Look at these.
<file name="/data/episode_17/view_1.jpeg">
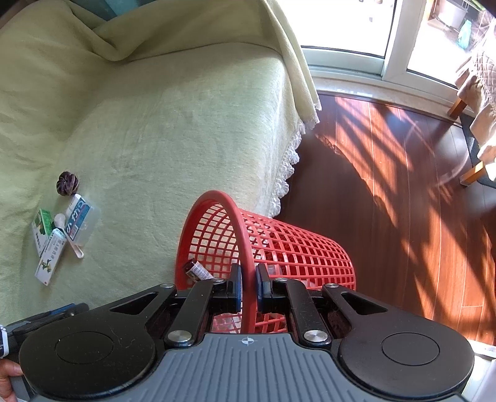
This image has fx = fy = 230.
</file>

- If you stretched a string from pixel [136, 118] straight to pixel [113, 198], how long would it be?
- 19.1 centimeters
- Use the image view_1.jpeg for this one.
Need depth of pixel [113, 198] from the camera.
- 39.7 centimeters
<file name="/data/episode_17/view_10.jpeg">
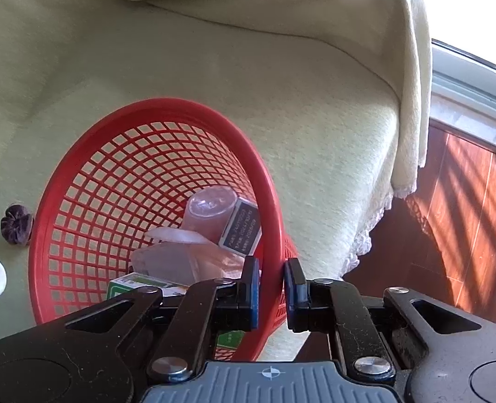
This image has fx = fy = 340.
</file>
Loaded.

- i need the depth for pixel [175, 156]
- 22.1 centimeters
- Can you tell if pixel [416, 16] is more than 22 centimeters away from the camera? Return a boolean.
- True
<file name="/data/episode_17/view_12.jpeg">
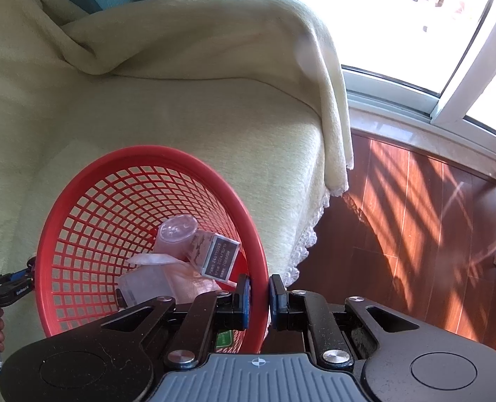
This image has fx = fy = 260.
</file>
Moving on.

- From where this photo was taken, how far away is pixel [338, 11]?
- 52.1 centimeters
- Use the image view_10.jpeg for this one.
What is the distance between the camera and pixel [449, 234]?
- 65.2 centimeters
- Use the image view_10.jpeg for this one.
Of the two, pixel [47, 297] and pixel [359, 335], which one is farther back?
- Pixel [47, 297]
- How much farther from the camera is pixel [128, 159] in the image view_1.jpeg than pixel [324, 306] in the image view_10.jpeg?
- 31.9 centimeters
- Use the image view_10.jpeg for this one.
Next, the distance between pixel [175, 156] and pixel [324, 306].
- 15.7 centimeters
